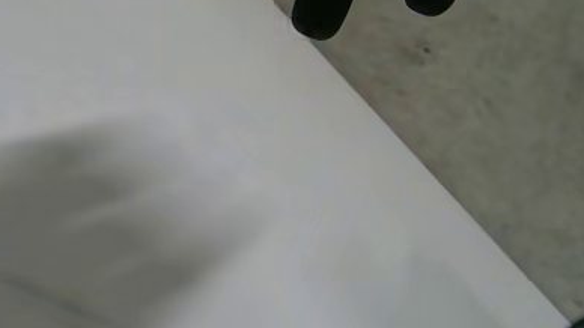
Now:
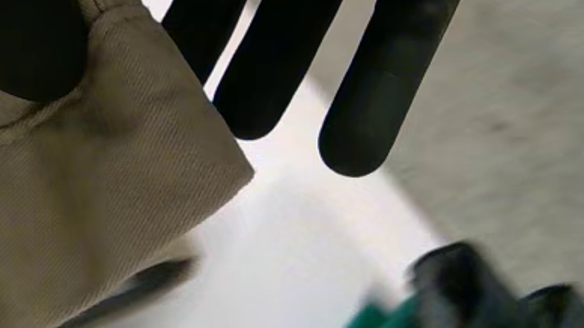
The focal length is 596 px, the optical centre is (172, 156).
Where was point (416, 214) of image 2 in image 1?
[519, 272]
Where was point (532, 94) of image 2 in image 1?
out of view
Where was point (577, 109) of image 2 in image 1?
out of view
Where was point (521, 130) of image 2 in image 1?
out of view
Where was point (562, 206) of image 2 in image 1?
out of view
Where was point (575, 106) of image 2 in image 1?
out of view
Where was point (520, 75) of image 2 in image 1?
out of view
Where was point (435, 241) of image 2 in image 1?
[541, 298]
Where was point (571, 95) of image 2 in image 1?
out of view
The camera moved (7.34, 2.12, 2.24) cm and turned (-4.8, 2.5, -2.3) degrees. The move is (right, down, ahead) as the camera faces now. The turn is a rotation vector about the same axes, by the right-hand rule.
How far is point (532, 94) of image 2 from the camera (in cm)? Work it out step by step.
Match in image 1: out of view, so can't triangulate
Depth by eye: about 51.3 cm
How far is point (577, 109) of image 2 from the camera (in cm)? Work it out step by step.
Match in image 1: out of view, so can't triangulate
Depth by eye: about 49.8 cm
